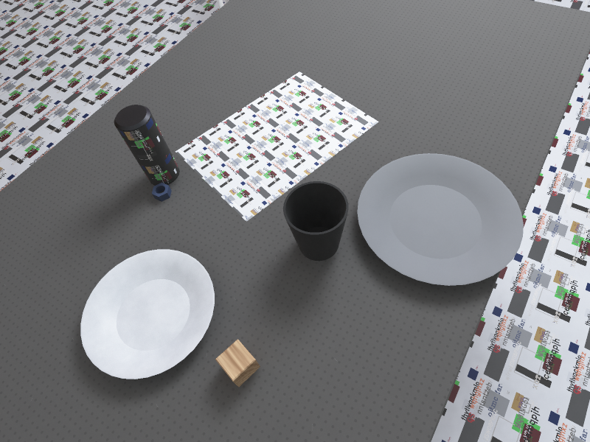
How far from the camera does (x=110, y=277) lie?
0.565 m

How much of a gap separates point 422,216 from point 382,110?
0.777 ft

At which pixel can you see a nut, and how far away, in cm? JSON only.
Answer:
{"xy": [159, 189], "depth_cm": 66.3}

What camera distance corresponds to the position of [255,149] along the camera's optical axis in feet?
2.300

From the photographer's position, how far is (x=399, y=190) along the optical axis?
0.617m

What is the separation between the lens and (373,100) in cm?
74.1

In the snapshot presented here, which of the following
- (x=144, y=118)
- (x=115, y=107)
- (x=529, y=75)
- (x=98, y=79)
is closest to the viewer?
(x=144, y=118)

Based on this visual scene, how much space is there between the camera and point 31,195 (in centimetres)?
69.1

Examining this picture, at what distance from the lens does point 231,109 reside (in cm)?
76.4

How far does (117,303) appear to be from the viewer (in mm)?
556

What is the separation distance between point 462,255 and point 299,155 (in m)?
0.302

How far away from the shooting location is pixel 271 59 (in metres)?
0.839

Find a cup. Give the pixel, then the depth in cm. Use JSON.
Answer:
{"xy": [316, 216], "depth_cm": 58.1}

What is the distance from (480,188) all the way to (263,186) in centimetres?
33.0

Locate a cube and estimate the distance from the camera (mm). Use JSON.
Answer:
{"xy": [237, 362], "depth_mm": 469}

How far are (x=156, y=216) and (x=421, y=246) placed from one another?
1.331 ft

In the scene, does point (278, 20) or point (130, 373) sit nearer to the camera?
point (130, 373)

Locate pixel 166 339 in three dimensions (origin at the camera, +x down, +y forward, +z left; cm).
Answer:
(15.5, 52.4, 16.7)

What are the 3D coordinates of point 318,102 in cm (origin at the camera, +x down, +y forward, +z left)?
(-22.1, 75.1, -4.5)

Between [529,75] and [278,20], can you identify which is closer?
[529,75]
